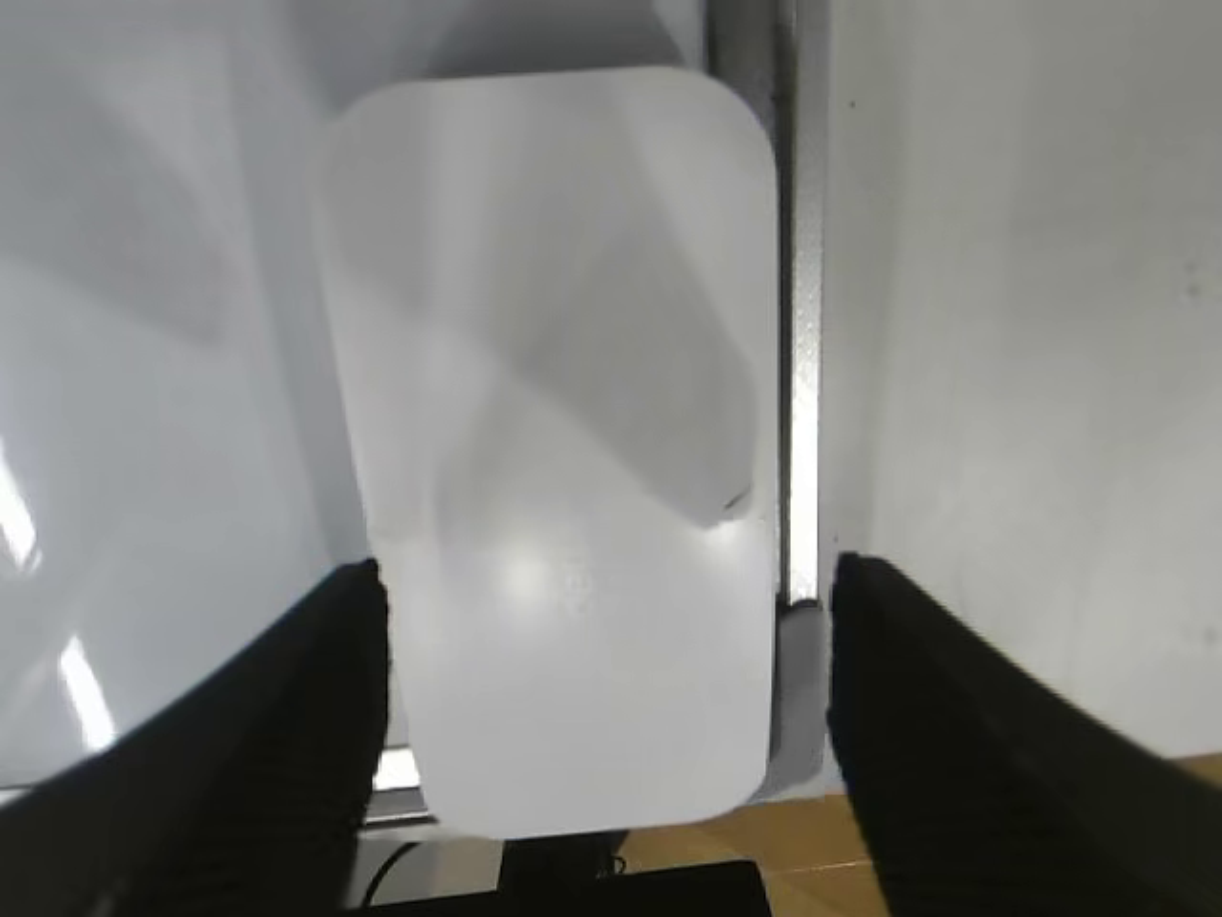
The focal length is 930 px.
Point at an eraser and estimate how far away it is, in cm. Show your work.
Location: (556, 440)
Edge pixels: (356, 464), (776, 440)
Size in pixels = √((776 - 356)² + (464 - 440)²) = 421 px
Actual size ≈ 6.1 cm
Depth = focal length × actual size / size in pixels = 930 × 6.1 / 421 = 13.5 cm
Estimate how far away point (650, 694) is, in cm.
15.7
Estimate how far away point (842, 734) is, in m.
0.12
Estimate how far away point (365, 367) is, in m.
0.13
